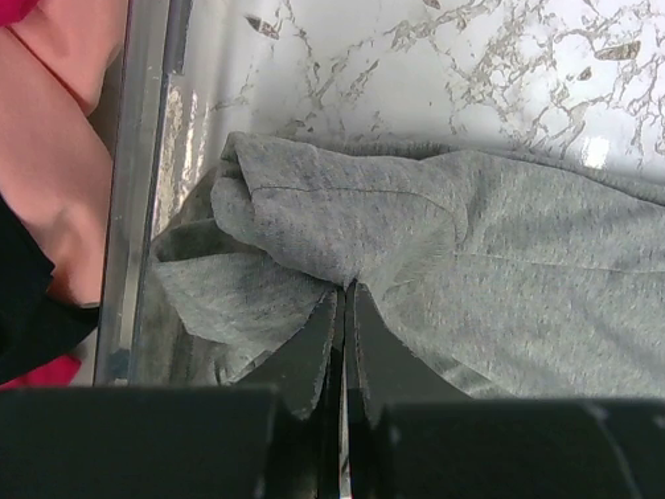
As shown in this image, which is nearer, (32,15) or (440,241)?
(32,15)

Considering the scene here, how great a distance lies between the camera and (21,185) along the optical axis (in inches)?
7.14

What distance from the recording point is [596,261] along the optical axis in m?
0.259

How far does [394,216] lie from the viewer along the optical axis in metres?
0.188

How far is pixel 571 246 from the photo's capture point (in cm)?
25.5

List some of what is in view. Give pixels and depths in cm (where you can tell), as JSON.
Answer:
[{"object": "grey t-shirt", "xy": [516, 256], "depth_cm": 25.6}, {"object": "tub wall", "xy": [139, 110]}]

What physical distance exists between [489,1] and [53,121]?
202 mm

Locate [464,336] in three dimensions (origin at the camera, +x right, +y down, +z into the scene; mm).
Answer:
(69, 46, 270)

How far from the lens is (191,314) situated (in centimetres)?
18.4

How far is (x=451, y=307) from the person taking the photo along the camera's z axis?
26.5 cm

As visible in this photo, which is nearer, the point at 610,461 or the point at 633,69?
the point at 610,461

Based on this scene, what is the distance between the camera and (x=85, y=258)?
20.9 centimetres

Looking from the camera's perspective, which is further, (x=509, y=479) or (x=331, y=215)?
(x=331, y=215)

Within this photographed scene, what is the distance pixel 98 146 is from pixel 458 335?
19.1 cm

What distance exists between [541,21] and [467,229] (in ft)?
0.370

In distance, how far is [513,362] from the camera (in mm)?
277

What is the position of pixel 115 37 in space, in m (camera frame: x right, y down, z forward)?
(-0.082, -0.080, 0.195)

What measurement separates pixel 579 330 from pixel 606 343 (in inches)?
0.78
